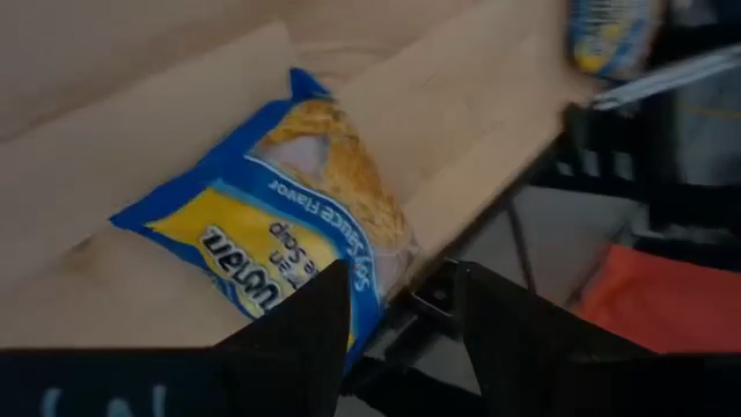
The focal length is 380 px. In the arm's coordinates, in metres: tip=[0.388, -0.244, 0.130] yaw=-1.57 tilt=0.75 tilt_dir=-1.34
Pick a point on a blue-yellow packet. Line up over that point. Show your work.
Blue-yellow packet: at (278, 232)
Going straight down, the gripper lands at: (268, 226)
Error right in the picture ≈ 0.004 m
Error up in the picture ≈ -0.003 m
Picture right, in the arm's axes = (cos(yaw), sin(yaw)) = (cos(-1.57), sin(-1.57)) = (0.001, -1.000)
Picture up, in the arm's axes = (-sin(yaw), cos(yaw)) = (1.000, 0.001)
Move = error right * picture right + error up * picture up = 0.004 * (0.001, -1.000) + (-0.003) * (1.000, 0.001) = (-0.003, -0.004) m
New position = tip + move = (0.388, -0.244) + (-0.003, -0.004) = (0.385, -0.248) m
Length of the move = sqrt((-0.003)^2 + (-0.004)^2) = 0.005 m
Lined up to begin with (within 0.02 m)? 0.005 < 0.02, so yes
